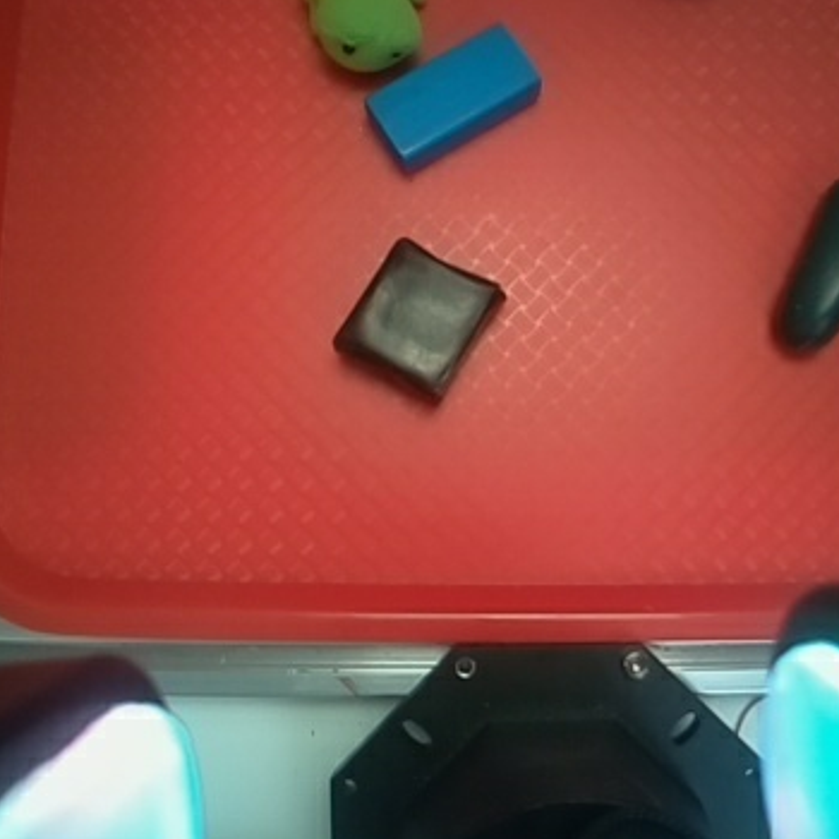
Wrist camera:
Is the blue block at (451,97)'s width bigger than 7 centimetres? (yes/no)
no
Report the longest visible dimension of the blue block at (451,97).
6.2 centimetres
